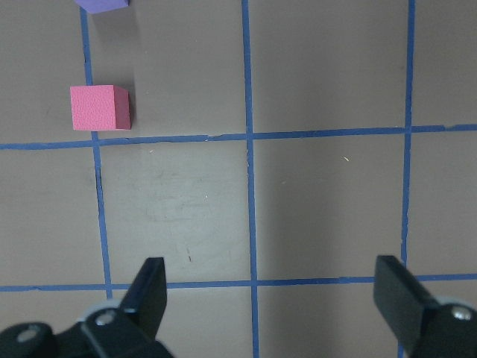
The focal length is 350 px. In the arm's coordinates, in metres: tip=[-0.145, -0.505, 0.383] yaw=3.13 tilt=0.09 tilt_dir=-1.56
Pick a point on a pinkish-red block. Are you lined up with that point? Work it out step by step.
Pinkish-red block: pixel (99, 108)
Spot straight below the gripper: (258, 173)
Gap right in the picture ≈ -0.215 m
Gap up in the picture ≈ 0.098 m
Picture right, in the arm's axes = (cos(yaw), sin(yaw)) = (cos(3.13), sin(3.13)) = (-1.000, 0.012)
Picture up, in the arm's axes = (-sin(yaw), cos(yaw)) = (-0.012, -1.000)
Move = gap right · picture right + gap up · picture up = -0.215 · (-1.000, 0.012) + 0.098 · (-0.012, -1.000) = (0.214, -0.101) m
New position = tip + move = (-0.145, -0.505) + (0.214, -0.101) = (0.069, -0.606) m
Length of the move = √(0.214² + (-0.101)²) = 0.237 m
Lined up (within 0.02 m)? 0.237 ≥ 0.02, so no
